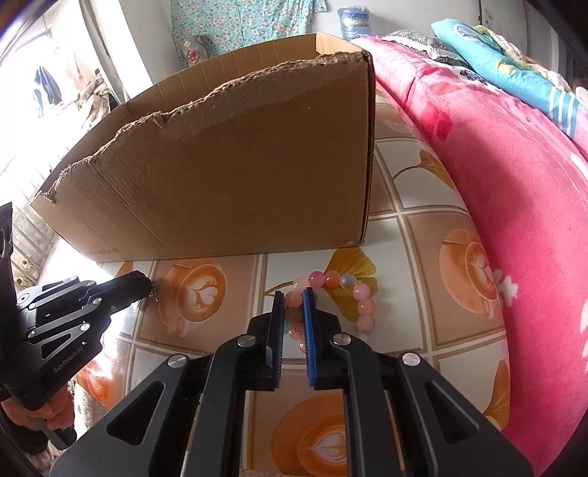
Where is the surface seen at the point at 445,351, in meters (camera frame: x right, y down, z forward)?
(0.084, 0.060, 0.093)

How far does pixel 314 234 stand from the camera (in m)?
0.134

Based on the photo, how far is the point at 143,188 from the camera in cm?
9.9

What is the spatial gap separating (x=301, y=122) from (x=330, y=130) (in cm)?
1.1

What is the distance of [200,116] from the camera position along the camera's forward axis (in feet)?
0.229

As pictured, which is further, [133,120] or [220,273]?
[133,120]

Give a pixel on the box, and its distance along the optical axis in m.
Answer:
(239, 176), 0.096 m

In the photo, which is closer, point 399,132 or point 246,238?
point 246,238

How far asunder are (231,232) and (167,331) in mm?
85

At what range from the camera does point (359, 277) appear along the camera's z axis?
0.130 meters

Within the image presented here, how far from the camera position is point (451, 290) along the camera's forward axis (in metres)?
0.111

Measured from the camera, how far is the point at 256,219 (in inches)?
4.85

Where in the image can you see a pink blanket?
(495, 183)

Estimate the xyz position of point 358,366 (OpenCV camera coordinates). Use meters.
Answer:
(0.022, 0.041, 0.064)

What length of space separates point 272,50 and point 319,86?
0.220 metres

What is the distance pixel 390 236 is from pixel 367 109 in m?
0.093

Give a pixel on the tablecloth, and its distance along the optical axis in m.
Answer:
(422, 235), 0.136 m

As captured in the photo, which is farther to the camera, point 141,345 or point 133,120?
point 133,120

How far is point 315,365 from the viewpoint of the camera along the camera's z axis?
2.80 inches

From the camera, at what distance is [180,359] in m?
0.066
